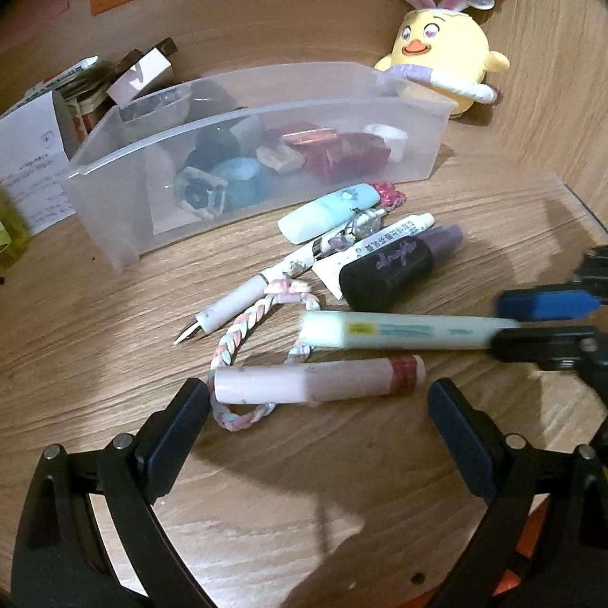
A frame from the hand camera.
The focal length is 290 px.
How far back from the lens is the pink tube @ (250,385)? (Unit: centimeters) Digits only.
10
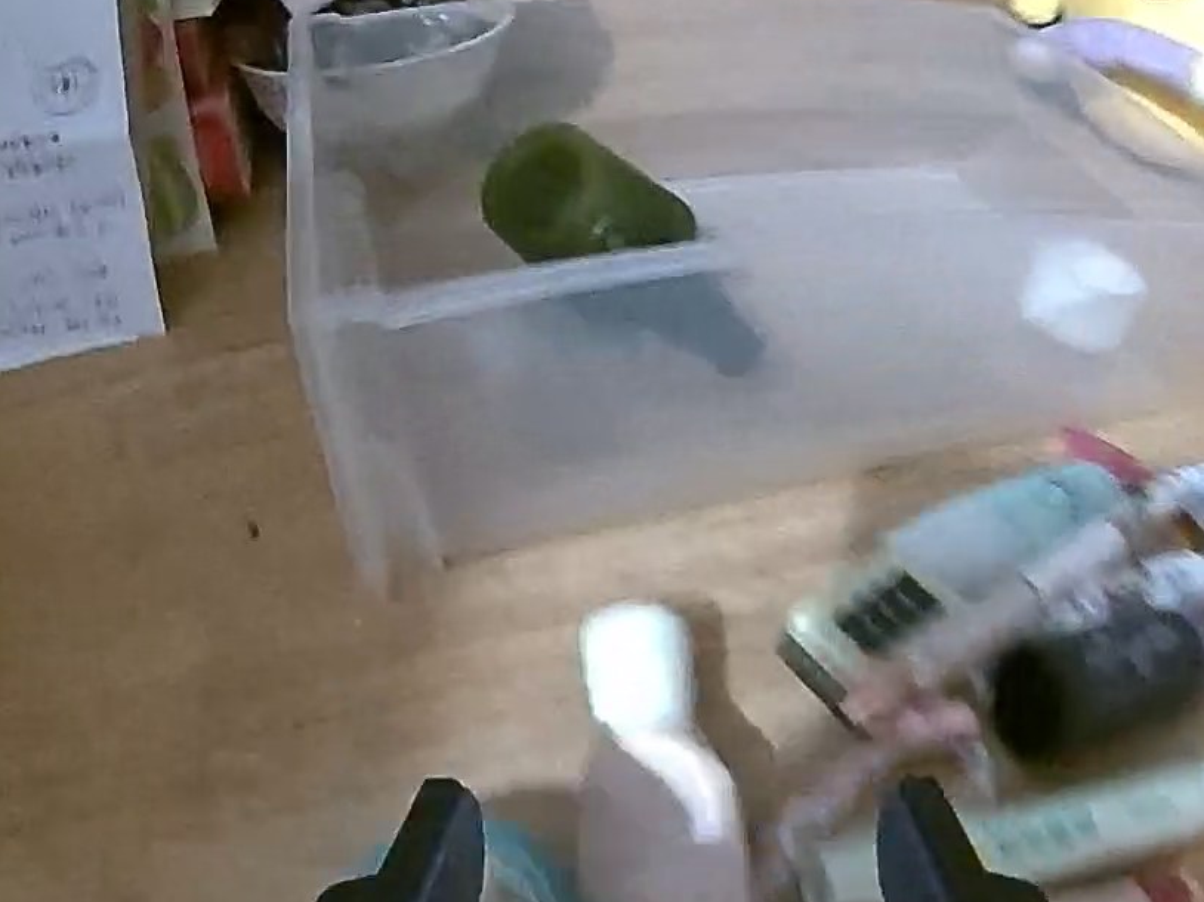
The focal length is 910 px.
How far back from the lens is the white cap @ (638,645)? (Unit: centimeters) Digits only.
17
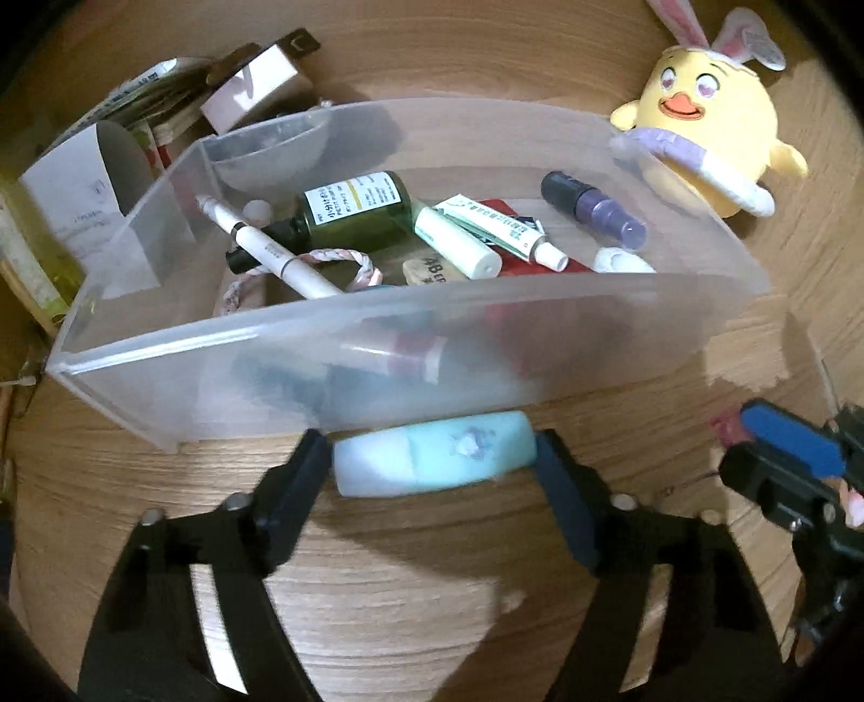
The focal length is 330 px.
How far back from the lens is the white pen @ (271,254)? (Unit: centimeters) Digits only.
12
